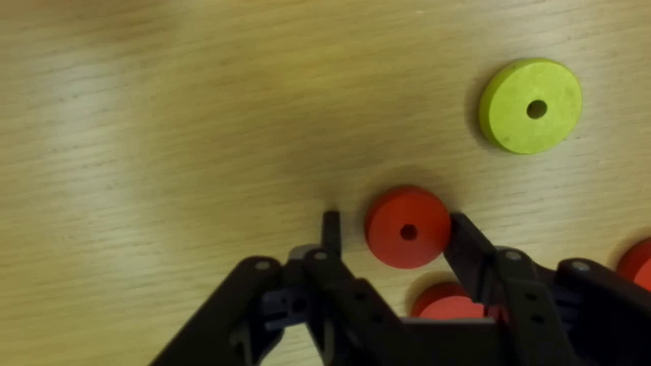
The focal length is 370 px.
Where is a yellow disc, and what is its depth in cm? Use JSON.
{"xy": [530, 104], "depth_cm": 14.7}
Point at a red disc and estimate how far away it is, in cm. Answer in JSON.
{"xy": [408, 225], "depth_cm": 15.7}
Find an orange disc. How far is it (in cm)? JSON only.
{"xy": [444, 303], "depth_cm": 17.2}
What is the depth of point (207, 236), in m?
0.169
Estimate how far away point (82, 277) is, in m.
0.175
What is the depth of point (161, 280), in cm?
17.6
